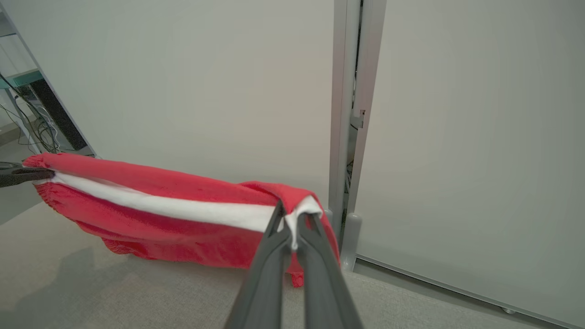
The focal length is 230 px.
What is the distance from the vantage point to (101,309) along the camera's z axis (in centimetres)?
32.7

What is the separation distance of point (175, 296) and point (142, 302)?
50mm

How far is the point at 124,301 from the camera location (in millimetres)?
336

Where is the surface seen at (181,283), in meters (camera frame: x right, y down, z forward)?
(-0.177, 0.160, 0.355)

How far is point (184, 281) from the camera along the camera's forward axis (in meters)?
0.356

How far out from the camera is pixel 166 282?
1.181 ft

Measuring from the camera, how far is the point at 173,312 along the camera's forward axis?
30.8cm

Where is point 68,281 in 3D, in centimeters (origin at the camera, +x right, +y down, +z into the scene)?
(-40.5, 17.9, 38.7)

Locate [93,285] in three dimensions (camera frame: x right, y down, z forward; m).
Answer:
(-0.340, 0.177, 0.372)

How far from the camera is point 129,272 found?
1.281ft

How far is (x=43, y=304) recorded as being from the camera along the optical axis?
34.9cm

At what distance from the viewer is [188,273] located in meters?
0.371

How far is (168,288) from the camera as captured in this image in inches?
13.67
